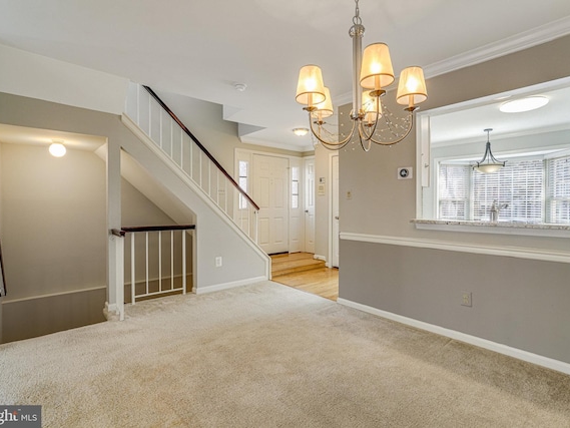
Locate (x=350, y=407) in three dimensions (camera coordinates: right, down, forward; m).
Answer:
(0.37, 1.10, 1.74)

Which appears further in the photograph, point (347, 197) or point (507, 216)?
point (507, 216)

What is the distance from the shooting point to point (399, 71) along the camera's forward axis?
2823 millimetres

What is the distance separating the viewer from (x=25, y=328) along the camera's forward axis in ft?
13.1

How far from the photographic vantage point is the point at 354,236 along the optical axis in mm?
3450

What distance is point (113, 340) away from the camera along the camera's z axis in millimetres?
2647

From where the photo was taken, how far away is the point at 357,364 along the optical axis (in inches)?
87.0

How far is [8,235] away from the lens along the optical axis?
388cm

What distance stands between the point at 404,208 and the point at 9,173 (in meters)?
4.64

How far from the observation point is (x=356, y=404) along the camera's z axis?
5.79 ft

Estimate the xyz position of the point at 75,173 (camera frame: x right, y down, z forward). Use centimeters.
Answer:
(-287, -55, 430)

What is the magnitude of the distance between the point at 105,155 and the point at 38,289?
78.7 inches

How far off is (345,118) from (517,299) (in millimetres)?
2381

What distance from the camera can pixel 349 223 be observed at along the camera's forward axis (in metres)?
3.52

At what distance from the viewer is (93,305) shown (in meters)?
4.46

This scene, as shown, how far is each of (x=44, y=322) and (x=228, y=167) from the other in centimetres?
345

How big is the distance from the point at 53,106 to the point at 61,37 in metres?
0.92

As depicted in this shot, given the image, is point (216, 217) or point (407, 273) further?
point (216, 217)

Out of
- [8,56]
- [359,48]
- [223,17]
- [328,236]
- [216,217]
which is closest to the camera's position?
[359,48]

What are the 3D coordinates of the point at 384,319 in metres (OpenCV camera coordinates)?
(1.01, 1.07, 3.10)

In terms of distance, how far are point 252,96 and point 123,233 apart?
2051 mm

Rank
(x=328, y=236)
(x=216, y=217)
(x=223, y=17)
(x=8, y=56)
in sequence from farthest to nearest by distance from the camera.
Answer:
(x=328, y=236)
(x=216, y=217)
(x=8, y=56)
(x=223, y=17)

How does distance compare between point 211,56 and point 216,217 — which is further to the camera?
point 216,217
